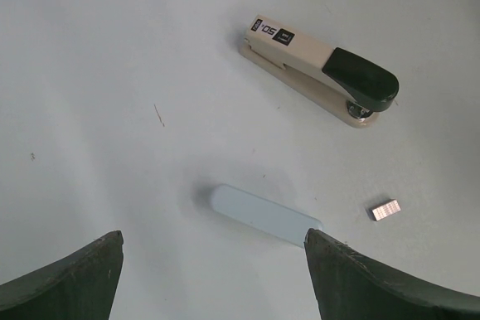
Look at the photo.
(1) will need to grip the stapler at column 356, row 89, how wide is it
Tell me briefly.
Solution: Somewhere near 5.3 cm.
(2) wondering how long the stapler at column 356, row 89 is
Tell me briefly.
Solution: Maybe 14.4 cm.
